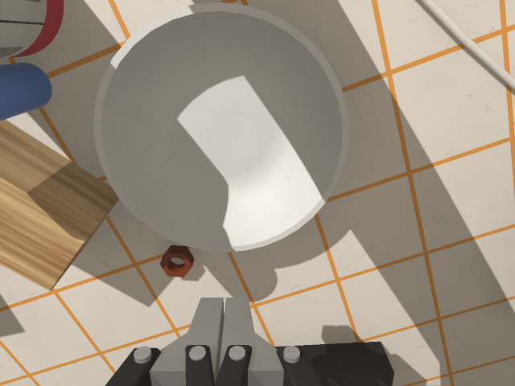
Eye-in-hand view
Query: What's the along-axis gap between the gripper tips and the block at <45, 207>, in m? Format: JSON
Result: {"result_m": 0.038}
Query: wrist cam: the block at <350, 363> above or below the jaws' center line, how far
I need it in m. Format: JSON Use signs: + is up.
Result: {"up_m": -0.104}
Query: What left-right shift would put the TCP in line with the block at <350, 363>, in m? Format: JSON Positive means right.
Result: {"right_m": 0.071}
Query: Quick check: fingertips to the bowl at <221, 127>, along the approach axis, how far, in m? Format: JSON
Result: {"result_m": 0.078}
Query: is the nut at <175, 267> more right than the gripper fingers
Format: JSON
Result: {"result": false}
